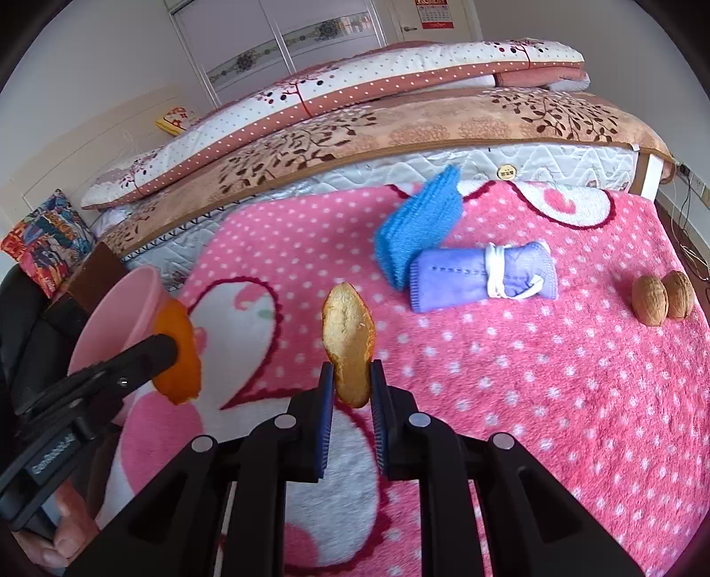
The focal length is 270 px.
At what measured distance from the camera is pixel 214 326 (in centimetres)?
21.9

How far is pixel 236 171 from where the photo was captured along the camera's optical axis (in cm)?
49.9

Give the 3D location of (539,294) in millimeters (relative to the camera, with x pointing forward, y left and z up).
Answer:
(141, -116, 5)

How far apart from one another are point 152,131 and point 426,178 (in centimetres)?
182.1

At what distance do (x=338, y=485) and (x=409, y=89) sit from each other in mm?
748

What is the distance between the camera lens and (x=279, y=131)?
0.587m

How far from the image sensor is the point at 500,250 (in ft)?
0.452

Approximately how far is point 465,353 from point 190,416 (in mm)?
200

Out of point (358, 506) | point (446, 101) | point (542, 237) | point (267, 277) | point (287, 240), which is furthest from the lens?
point (446, 101)

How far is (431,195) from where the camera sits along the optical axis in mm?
163

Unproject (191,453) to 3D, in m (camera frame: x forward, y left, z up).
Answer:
(0.059, 0.046, -0.044)

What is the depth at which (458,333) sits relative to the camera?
158 mm

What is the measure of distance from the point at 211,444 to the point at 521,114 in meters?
0.622

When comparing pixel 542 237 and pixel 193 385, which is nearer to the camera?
pixel 193 385

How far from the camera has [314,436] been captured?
0.246 ft

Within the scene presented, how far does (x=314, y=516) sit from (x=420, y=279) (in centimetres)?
15.0

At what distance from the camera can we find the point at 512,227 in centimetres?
19.5

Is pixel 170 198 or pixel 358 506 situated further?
pixel 170 198

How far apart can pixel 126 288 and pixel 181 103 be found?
2221 mm

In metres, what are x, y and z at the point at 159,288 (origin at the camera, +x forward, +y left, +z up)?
(0.252, 0.219, 0.014)

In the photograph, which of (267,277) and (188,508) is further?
(267,277)

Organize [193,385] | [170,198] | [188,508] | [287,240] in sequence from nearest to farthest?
1. [188,508]
2. [193,385]
3. [287,240]
4. [170,198]

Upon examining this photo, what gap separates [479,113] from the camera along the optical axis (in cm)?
38.5
